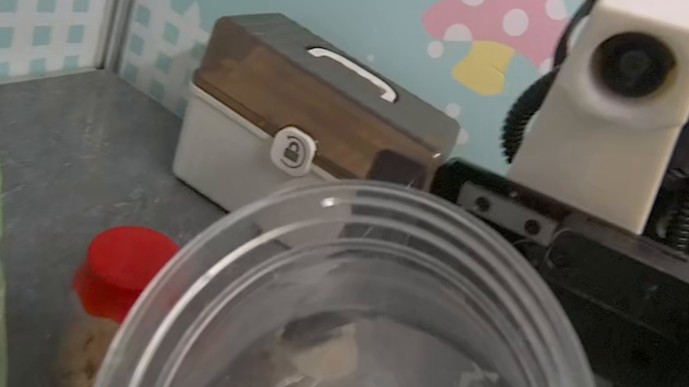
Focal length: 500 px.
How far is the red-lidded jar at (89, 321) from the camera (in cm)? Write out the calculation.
True span ≈ 13.2 cm
Edges: (56, 377), (145, 228)
Apparent span = √((145 − 56)² + (377 − 228)²) = 174 px
Depth = focal length × true span / apparent span = 500 × 13.2 / 174 = 37.9 cm
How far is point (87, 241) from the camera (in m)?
0.519
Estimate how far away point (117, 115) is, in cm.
73.5
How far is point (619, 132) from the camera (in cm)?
16.3
